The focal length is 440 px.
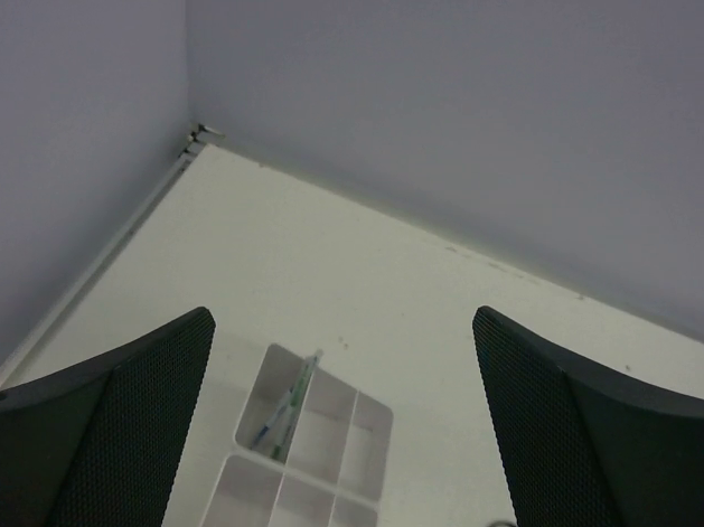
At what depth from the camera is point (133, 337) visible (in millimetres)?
495

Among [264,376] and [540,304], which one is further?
[540,304]

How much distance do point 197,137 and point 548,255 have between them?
1.993 ft

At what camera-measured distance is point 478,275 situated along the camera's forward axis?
0.681 metres

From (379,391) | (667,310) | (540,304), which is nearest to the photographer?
(379,391)

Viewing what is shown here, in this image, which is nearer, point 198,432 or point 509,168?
point 198,432

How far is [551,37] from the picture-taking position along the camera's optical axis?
466mm

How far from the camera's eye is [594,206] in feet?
2.030

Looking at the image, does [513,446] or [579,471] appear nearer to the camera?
[579,471]

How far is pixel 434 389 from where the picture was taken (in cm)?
55.3

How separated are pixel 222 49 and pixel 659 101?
1.806 feet

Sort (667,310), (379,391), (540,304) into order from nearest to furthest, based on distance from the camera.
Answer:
(379,391), (540,304), (667,310)

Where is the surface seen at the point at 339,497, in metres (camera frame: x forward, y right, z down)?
(0.377, -0.011, 0.204)

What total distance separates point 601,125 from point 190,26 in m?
0.543

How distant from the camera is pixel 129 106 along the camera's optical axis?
529 millimetres

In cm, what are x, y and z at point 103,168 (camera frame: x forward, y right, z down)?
(52.5, -29.8, -11.4)

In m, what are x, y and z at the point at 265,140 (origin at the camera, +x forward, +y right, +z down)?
(0.700, -0.137, -0.196)

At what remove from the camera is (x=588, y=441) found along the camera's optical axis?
76 millimetres

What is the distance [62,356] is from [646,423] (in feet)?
1.772

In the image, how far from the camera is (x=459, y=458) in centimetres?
51.0

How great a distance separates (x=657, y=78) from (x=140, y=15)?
1.880 feet

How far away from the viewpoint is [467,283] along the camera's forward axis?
66.6 centimetres

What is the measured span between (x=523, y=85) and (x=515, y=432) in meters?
0.505
